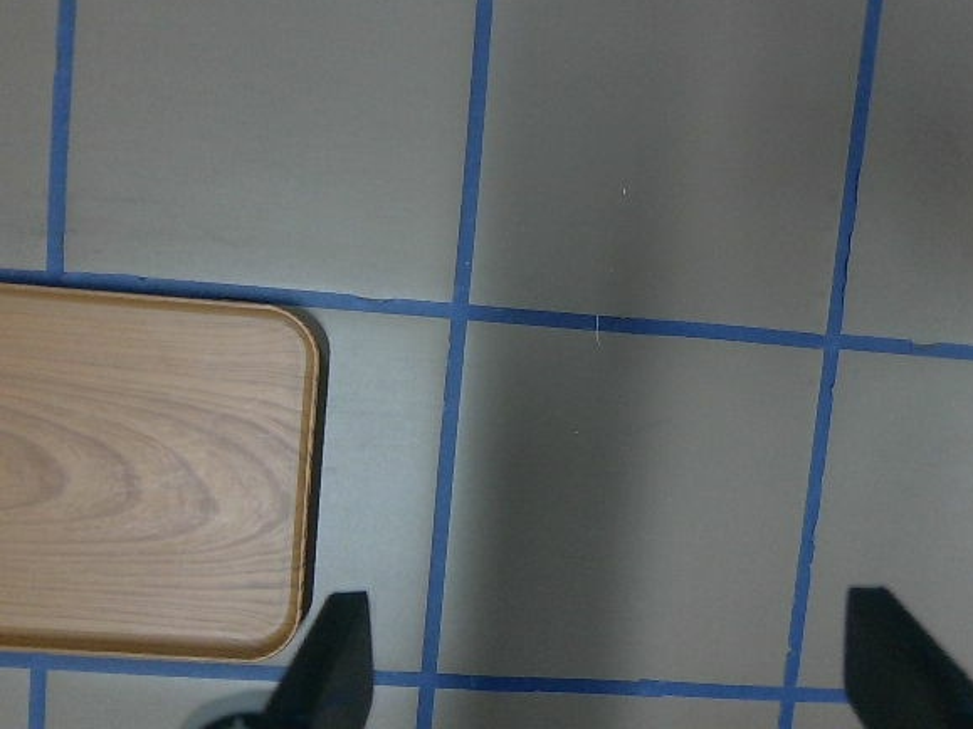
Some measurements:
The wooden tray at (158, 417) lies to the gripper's left.
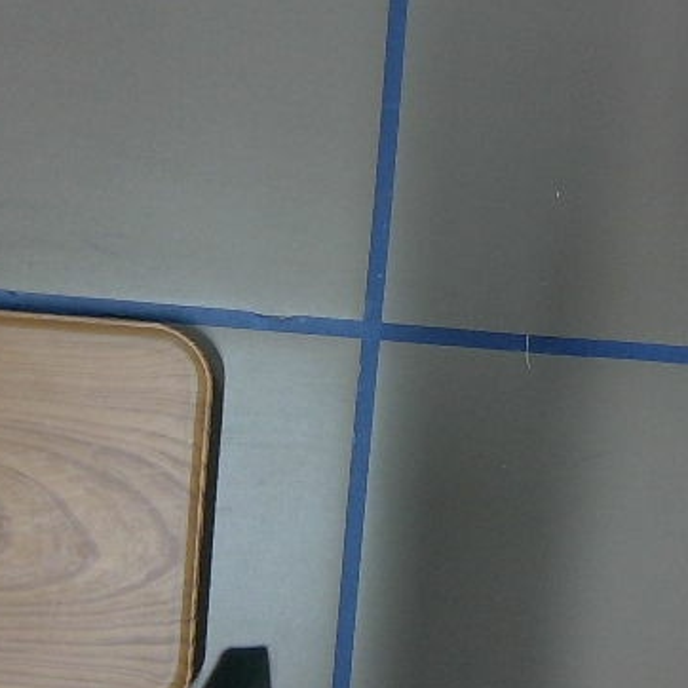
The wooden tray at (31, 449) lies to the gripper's left.
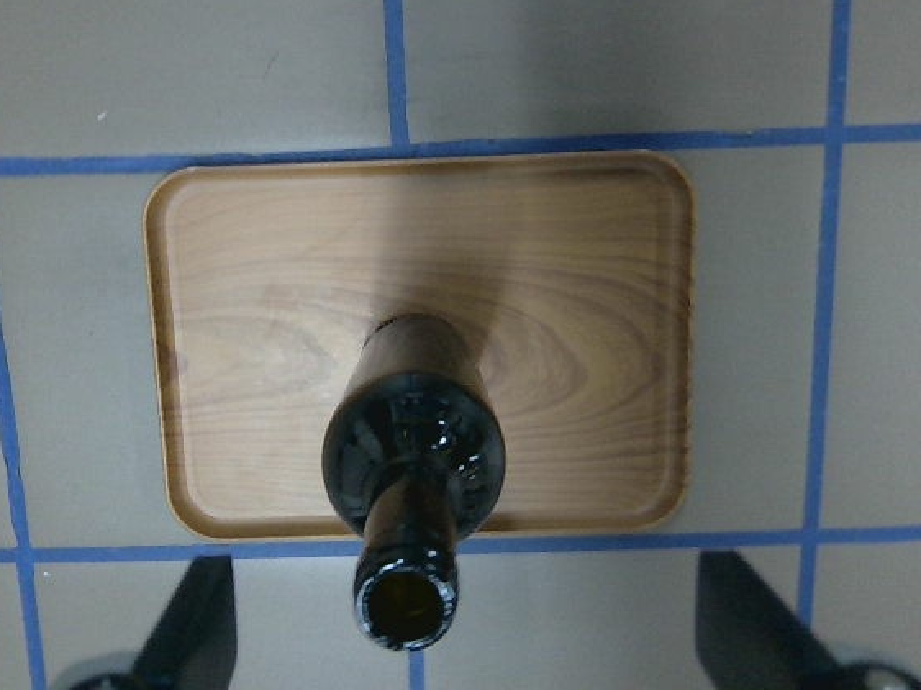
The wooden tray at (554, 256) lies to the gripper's right.
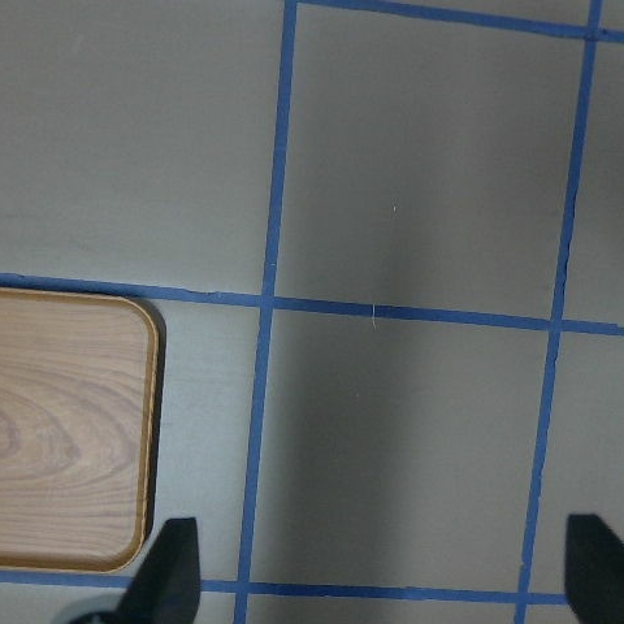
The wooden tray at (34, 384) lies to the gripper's left.
